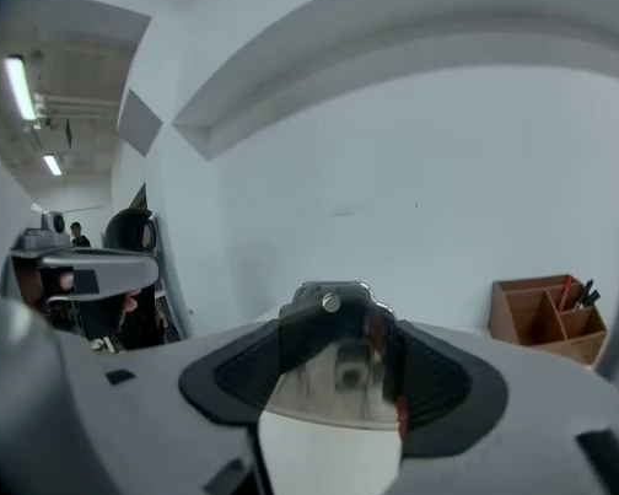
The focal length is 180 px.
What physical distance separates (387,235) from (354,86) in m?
0.374

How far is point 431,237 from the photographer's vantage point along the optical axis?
13.57 inches

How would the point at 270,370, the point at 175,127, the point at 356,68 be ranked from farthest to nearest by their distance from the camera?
the point at 175,127 → the point at 356,68 → the point at 270,370

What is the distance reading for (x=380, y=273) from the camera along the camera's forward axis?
16.90 inches

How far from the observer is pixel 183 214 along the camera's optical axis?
0.674 m

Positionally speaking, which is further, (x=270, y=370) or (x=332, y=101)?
(x=332, y=101)

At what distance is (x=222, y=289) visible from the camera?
0.808 metres

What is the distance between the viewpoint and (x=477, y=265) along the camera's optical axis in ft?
0.988

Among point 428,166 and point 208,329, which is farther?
point 208,329

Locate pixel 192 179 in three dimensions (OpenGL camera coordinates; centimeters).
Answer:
(-49.2, 26.8, -69.0)

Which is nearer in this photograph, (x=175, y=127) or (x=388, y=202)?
(x=388, y=202)

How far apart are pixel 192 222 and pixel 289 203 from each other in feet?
1.486

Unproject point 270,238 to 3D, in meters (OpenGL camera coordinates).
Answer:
(-0.127, 0.027, -0.606)

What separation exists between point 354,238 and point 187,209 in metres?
0.661

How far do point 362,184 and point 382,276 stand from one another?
22.8 cm

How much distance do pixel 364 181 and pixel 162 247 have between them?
2.793 feet

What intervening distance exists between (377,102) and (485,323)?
0.580m

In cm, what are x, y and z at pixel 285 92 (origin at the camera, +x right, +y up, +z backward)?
(-8.5, 45.6, -45.0)

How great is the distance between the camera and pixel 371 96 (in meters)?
0.333

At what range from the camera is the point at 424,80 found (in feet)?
0.854

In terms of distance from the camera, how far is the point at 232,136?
24.13 inches

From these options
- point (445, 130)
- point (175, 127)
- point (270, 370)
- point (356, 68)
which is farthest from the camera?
point (175, 127)

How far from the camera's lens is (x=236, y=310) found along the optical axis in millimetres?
849
